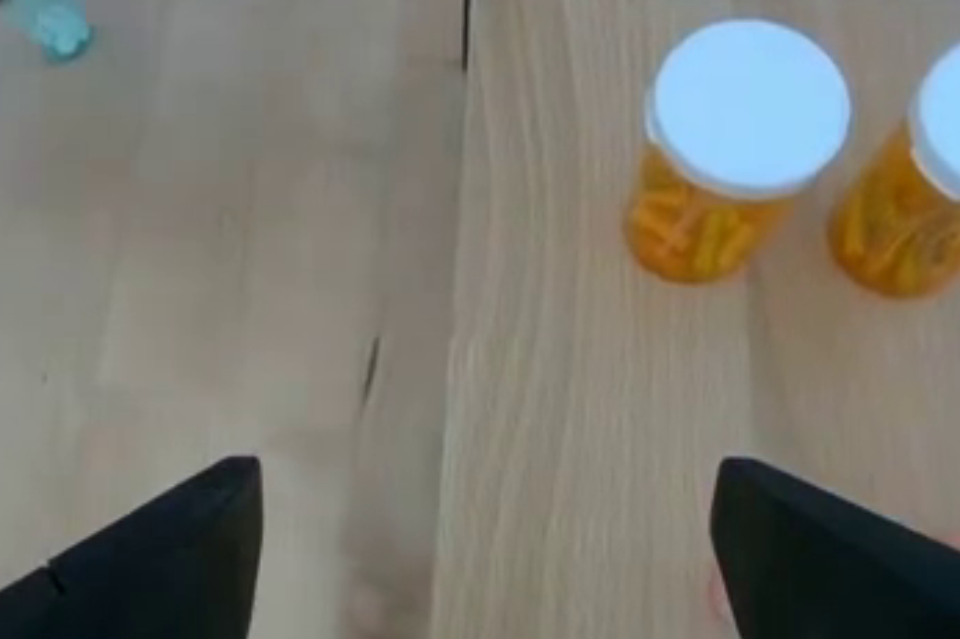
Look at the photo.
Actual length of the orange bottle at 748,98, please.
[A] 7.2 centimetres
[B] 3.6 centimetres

A

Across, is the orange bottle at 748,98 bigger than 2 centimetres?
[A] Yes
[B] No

A

